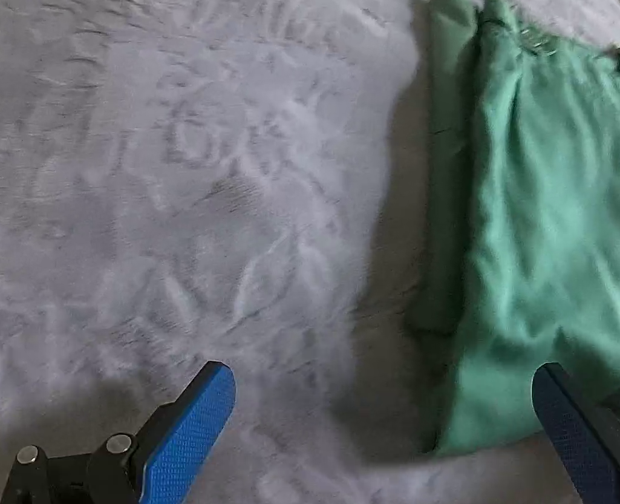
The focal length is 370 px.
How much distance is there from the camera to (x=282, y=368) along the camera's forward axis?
0.159m

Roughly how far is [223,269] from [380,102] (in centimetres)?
11.7

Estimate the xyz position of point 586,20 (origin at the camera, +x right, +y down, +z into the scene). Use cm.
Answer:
(29.7, -27.2, 27.2)

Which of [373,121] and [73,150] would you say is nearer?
[73,150]

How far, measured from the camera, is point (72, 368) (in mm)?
137

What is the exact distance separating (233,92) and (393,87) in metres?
0.087

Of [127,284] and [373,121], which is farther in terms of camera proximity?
[373,121]

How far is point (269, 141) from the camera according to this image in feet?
0.563

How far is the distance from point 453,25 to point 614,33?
32.6cm

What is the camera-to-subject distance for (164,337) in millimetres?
149

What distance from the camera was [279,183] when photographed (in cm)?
17.0

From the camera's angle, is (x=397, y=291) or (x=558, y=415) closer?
(x=558, y=415)

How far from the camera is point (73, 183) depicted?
5.71 inches

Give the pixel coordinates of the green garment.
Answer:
(571,233)

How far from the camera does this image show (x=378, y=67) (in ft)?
0.622

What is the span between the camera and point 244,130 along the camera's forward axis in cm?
17.0

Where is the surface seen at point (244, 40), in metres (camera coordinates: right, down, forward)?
(-0.040, -0.112, 0.175)

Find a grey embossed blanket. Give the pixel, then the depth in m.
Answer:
[149,160], 0.157 m

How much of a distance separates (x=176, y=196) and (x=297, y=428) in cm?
11.6
